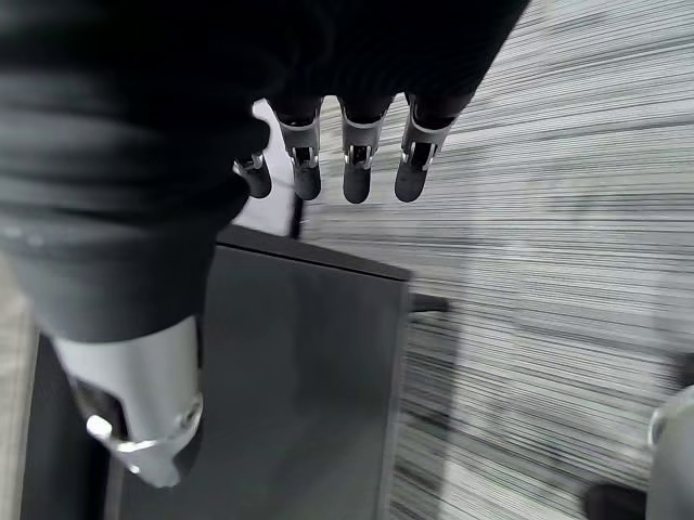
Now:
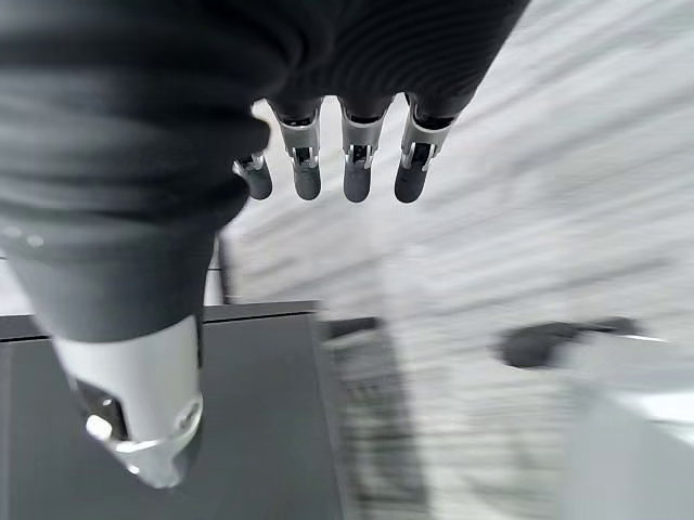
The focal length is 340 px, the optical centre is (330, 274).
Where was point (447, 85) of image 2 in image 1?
on the gripper
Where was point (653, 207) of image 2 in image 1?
out of view
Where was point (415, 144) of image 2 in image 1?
on the gripper
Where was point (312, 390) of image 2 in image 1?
[381, 356]
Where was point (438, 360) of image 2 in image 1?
[497, 368]
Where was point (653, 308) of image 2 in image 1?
out of view
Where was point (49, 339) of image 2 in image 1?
hidden
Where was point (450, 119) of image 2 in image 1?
on the gripper
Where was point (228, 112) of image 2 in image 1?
on the gripper
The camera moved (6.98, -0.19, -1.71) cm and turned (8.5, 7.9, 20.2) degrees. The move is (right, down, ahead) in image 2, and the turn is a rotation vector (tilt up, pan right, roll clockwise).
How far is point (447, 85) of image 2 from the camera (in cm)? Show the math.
In image 1: it moves with the camera, so can't triangulate
Estimated depth ≈ 7.9 cm
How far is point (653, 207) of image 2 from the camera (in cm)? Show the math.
In image 1: out of view, so can't triangulate
Estimated depth ≈ 50.2 cm
